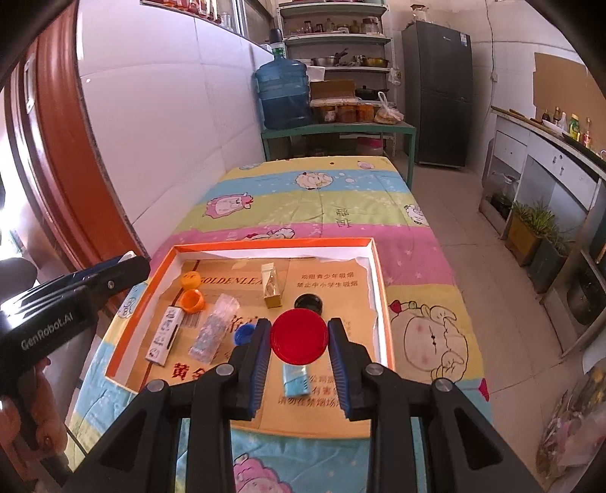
Question: Please report the distance between the lens and the gold box at pixel <270, 289>. Give it in metres. Tell me briefly.
Answer: Estimated at 0.262 metres.

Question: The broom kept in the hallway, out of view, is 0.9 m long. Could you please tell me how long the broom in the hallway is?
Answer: The broom in the hallway is 0.9 m long.

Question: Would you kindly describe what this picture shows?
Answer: A gripper holds a round red object above a shallow orange-edged box of small items on a table with a colourful cartoon cloth, in a kitchen-like room.

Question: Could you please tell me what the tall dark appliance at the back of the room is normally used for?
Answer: Keeping food cold

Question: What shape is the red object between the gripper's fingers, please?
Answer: Round

Question: closer one? the black cap at pixel <308, 302> / the tray at pixel <272, 242>
Answer in a sentence.
Answer: The closer one is the black cap.

Question: The red round lid at pixel <299, 336> vs the point at pixel <295, 379>, which is nearer the lens? Answer in a sentence.
Answer: The red round lid is closer.

